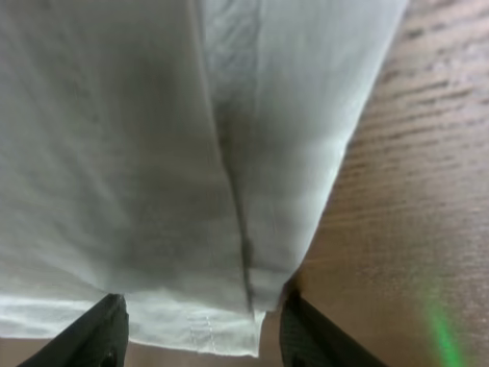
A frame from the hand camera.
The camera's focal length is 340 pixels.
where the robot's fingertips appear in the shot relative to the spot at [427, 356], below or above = above
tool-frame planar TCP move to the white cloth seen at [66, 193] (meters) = left 0.026 / up 0.043
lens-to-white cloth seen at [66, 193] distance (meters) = 0.064
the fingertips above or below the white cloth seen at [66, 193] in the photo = below
